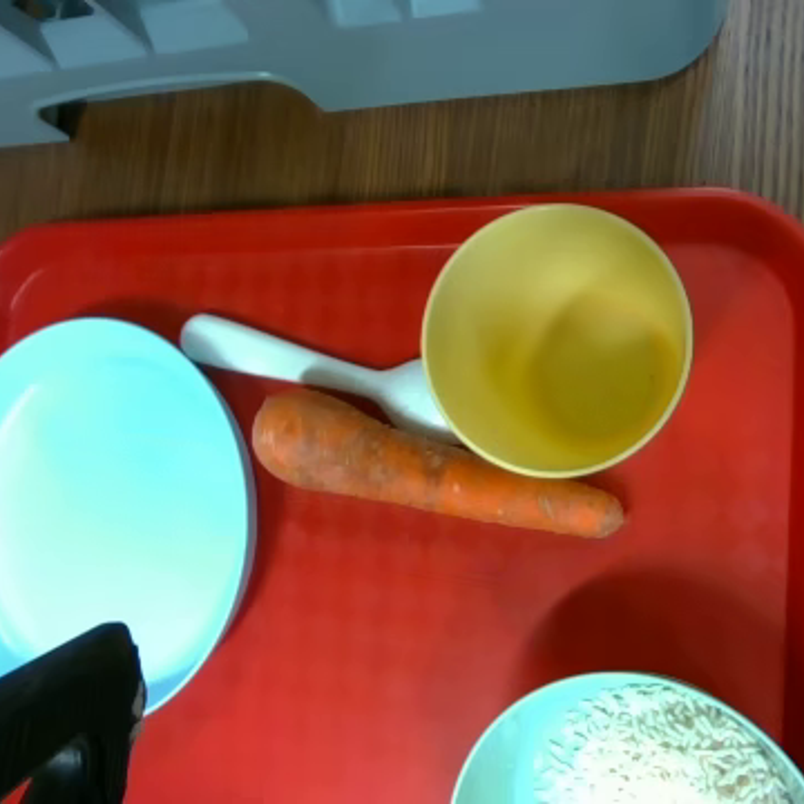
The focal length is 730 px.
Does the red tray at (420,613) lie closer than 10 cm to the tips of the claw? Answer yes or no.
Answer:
No
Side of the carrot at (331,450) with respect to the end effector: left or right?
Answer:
Left
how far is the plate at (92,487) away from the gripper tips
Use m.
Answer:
0.313 m
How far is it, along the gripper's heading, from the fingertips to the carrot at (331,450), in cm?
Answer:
16.4 cm
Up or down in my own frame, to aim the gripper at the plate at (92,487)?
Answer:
Down
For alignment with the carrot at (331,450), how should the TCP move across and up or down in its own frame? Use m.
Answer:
Left: 0.062 m / down: 0.062 m
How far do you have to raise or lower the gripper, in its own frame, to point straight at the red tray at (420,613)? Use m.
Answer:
Down: 0.132 m
